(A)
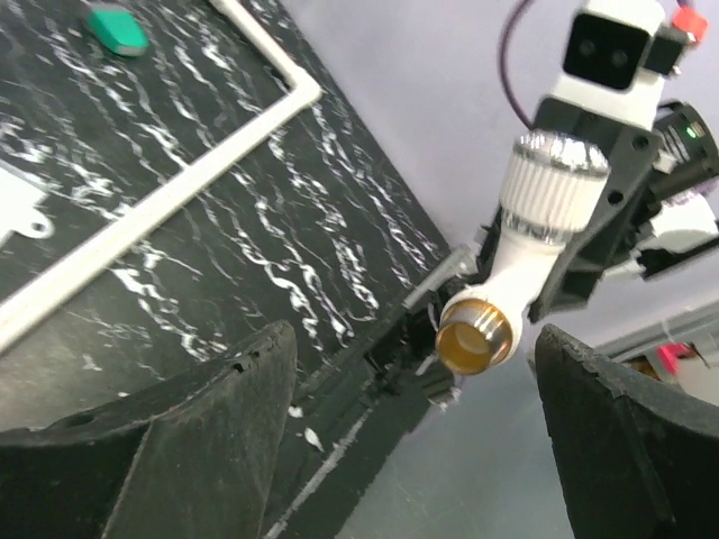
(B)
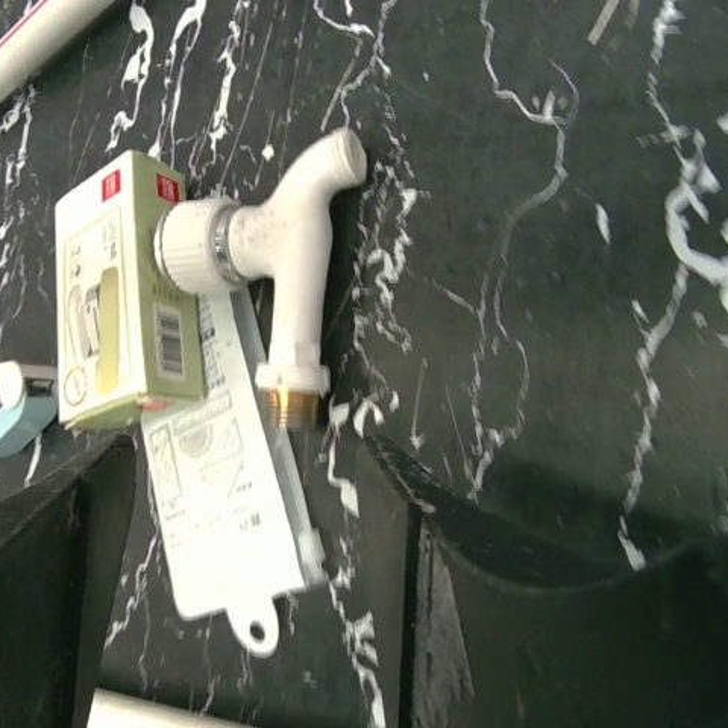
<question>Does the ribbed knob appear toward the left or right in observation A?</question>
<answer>right</answer>
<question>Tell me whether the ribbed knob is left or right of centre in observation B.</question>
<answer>left</answer>
